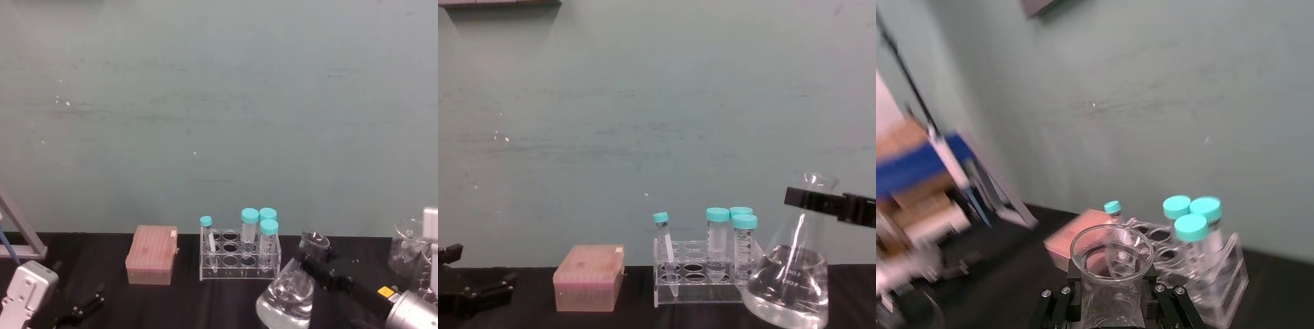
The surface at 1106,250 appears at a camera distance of 16cm.
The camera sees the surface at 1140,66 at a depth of 70cm.
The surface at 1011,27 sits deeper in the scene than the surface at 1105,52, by 20cm.
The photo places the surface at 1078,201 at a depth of 117cm.
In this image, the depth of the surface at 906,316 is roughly 52cm.
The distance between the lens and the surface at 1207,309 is 33cm.
